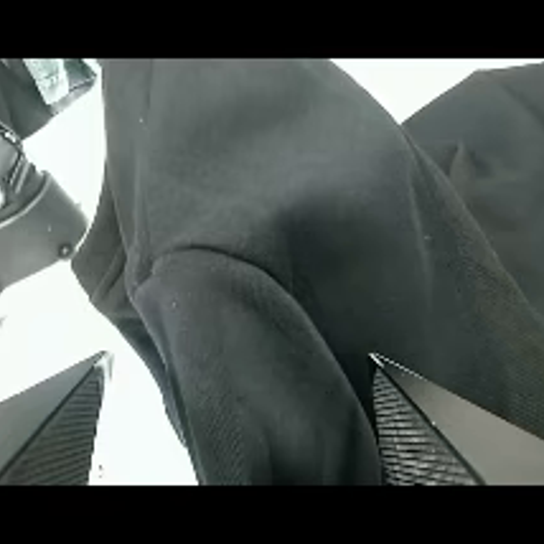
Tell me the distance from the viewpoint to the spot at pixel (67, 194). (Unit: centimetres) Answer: Approx. 69.4 cm
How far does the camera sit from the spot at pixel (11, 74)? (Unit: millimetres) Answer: Approx. 1080 mm
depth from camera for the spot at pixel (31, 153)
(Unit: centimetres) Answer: Approx. 103.1 cm
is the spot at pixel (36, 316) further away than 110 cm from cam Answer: No
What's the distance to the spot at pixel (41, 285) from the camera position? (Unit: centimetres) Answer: Approx. 66.0 cm
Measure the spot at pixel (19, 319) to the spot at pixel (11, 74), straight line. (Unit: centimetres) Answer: Approx. 64.2 cm
